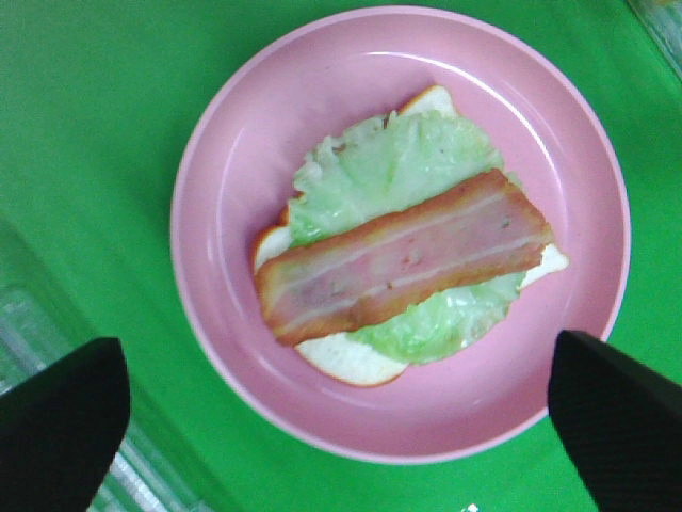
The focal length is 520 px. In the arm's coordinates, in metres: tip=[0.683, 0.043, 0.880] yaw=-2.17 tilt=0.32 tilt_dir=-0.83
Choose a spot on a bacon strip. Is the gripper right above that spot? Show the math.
Bacon strip: at (480, 232)
Spot straight below the gripper: (313, 289)
Offset right in the picture ≈ 0.074 m
Offset up in the picture ≈ 0.028 m
Picture right, in the arm's axes = (cos(yaw), sin(yaw)) = (cos(-2.17), sin(-2.17)) = (-0.564, -0.826)
Picture up, in the arm's axes = (-sin(yaw), cos(yaw)) = (0.826, -0.564)
Move = offset right × picture right + offset up × picture up = 0.074 × (-0.564, -0.826) + 0.028 × (0.826, -0.564) = (-0.019, -0.077) m
Goal = tip + move = (0.683, 0.043) + (-0.019, -0.077) = (0.664, -0.034) m
Length of the move = √((-0.019)² + (-0.077)²) = 0.079 m
Lined up (within 0.02 m)? 0.079 ≥ 0.02, so no
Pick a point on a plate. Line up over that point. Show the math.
Plate: at (348, 66)
Spot straight below the gripper: (313, 289)
Offset right in the picture ≈ 0.016 m
Offset up in the picture ≈ 0.103 m
Picture right, in the arm's axes = (cos(yaw), sin(yaw)) = (cos(-2.17), sin(-2.17)) = (-0.564, -0.826)
Picture up, in the arm's axes = (-sin(yaw), cos(yaw)) = (0.826, -0.564)
Move = offset right × picture right + offset up × picture up = 0.016 × (-0.564, -0.826) + 0.103 × (0.826, -0.564) = (0.076, -0.071) m
Goal = tip + move = (0.683, 0.043) + (0.076, -0.071) = (0.759, -0.028) m
Length of the move = √(0.076² + (-0.071)²) = 0.104 m
Lined up to begin with (within 0.02 m)? 0.104 ≥ 0.02, so no
